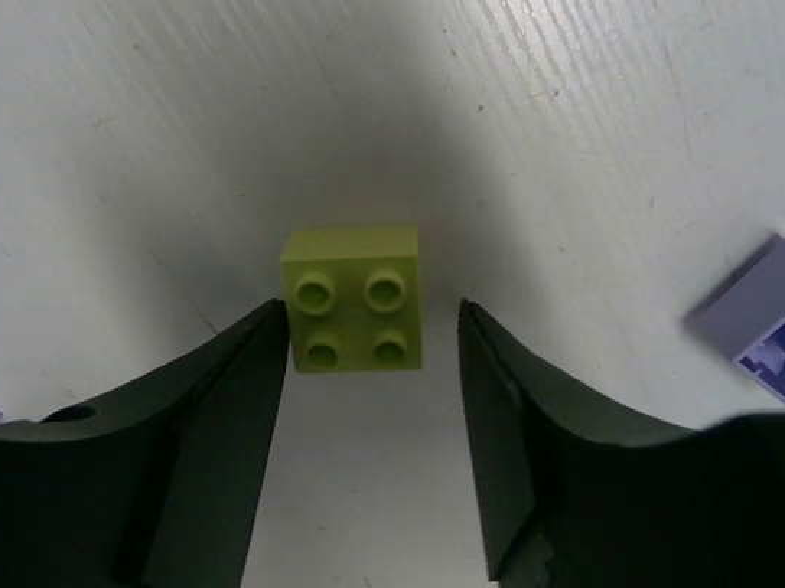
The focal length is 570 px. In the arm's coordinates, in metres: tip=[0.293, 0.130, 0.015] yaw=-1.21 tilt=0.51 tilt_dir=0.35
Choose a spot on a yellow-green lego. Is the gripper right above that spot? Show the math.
Yellow-green lego: pixel (352, 278)
Where the gripper would land: (371, 313)
Offset right in the picture ≈ -0.003 m
Offset up in the picture ≈ 0.017 m
Picture right, in the arm's axes = (cos(yaw), sin(yaw)) = (cos(-1.21), sin(-1.21)) = (0.353, -0.936)
Picture up, in the arm's axes = (-sin(yaw), cos(yaw)) = (0.936, 0.353)
Move = offset right · picture right + offset up · picture up = -0.003 · (0.353, -0.936) + 0.017 · (0.936, 0.353) = (0.015, 0.009) m
Goal = tip + move = (0.293, 0.130) + (0.015, 0.009) = (0.308, 0.139) m
Distance to move = √(0.015² + 0.009²) = 0.017 m
Lined up (within 0.02 m)? 0.017 < 0.02, so yes
